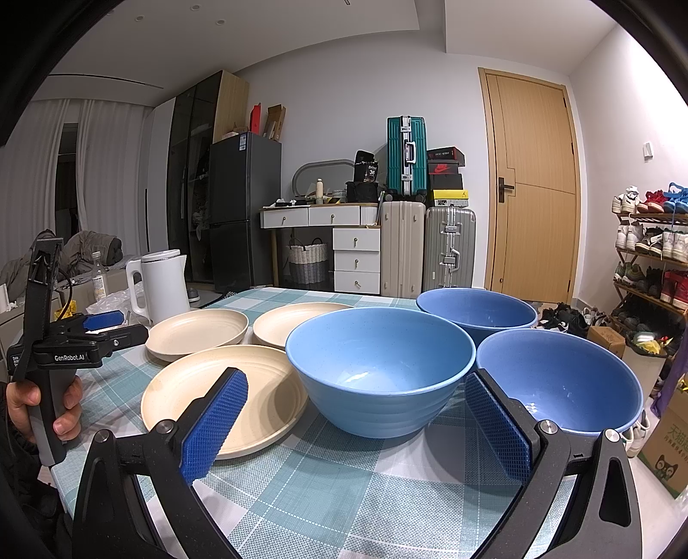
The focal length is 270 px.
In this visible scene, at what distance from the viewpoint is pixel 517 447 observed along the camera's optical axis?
0.203 feet

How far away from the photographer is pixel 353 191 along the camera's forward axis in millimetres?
2051

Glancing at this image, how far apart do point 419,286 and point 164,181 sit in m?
3.332

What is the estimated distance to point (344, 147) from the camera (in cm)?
240.2

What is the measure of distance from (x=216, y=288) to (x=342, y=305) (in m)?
2.610

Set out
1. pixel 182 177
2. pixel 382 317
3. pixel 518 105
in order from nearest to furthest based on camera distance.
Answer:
pixel 382 317
pixel 518 105
pixel 182 177

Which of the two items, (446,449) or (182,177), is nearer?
(446,449)

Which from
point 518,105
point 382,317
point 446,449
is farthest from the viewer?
point 518,105

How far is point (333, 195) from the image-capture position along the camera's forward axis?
221.8cm

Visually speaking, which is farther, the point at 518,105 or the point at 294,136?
the point at 294,136

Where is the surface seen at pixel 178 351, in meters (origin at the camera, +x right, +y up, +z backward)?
(-0.318, -0.099, -0.380)

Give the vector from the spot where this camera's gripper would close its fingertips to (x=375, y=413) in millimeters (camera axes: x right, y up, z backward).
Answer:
(12, -52, -54)

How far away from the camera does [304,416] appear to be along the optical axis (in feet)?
0.852

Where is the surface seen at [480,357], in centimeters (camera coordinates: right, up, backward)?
(12.0, -6.1, -23.0)

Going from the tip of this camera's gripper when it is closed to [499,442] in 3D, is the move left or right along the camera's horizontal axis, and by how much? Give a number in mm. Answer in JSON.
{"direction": "right", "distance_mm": 49}

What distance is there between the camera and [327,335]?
0.313 meters

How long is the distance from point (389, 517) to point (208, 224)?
311.5 centimetres

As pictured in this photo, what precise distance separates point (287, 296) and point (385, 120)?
7.761ft

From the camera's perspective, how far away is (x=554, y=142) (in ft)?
5.815

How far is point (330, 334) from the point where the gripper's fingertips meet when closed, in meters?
0.191

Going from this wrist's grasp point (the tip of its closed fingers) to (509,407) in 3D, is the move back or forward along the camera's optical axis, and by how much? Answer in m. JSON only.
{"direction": "back", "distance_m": 0.055}

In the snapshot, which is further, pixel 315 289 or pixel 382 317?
pixel 315 289

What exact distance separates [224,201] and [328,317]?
2.577 m

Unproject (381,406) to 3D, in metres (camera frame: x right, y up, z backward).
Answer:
(0.018, -0.081, -0.179)

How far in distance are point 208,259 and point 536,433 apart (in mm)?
3201

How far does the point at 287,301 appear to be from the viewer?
0.669 m

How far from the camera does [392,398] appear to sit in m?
0.172
